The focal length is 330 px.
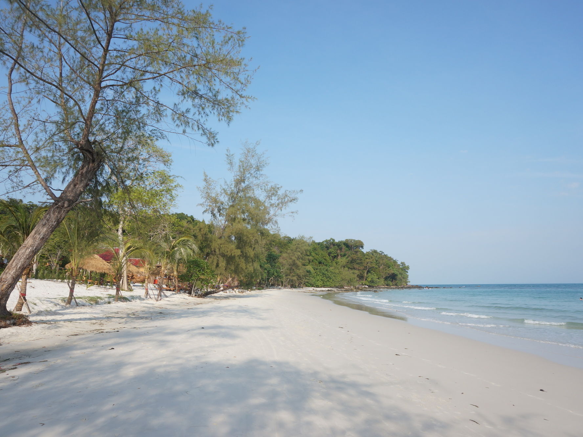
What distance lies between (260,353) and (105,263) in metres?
14.6

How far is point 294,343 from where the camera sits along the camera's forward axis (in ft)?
22.6

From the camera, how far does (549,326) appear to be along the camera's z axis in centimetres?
1371

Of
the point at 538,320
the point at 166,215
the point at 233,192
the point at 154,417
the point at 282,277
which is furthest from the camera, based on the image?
the point at 282,277

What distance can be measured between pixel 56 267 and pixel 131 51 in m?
21.0

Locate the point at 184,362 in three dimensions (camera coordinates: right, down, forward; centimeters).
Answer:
(-152, 205, 480)

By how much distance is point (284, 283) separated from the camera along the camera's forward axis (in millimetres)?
60772

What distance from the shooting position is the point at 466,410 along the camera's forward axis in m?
3.86

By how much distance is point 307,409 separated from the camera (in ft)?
11.3

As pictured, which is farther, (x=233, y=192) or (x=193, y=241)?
(x=233, y=192)

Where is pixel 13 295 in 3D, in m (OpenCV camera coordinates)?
(-8.59, 2.40, 10.50)

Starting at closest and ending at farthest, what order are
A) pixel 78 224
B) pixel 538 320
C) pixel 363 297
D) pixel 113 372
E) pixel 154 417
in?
pixel 154 417, pixel 113 372, pixel 78 224, pixel 538 320, pixel 363 297

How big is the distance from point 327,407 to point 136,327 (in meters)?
6.12

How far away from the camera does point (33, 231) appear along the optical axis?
285 inches

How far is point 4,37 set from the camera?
22.4ft

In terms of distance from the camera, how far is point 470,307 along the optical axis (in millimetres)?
25108

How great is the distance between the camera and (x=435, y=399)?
162 inches

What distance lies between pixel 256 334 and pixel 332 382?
342 centimetres

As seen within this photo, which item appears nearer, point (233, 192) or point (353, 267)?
point (233, 192)

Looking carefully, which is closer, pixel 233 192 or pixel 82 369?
pixel 82 369

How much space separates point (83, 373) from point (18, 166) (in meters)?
5.89

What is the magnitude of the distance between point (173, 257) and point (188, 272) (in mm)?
2310

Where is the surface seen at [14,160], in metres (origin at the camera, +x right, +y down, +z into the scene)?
(-6.18, -1.29, 7.57)
